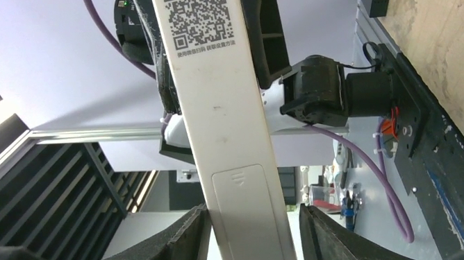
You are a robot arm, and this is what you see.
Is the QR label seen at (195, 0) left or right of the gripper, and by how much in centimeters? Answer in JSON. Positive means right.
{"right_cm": -2.4}
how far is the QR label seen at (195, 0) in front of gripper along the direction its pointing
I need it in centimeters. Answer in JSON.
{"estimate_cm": 4.4}
